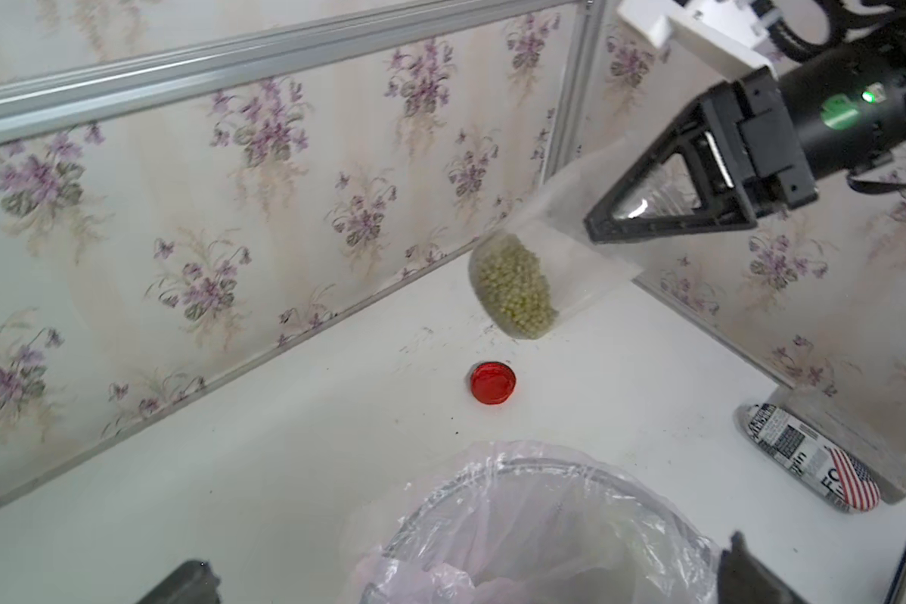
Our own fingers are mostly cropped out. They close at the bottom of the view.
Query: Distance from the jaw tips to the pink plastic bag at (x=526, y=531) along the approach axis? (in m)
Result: 0.192 metres.
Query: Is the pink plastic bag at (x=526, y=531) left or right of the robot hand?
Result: Right.
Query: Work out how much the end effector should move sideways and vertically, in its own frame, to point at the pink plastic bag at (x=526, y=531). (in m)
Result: Right by 0.041 metres, down by 0.220 metres.
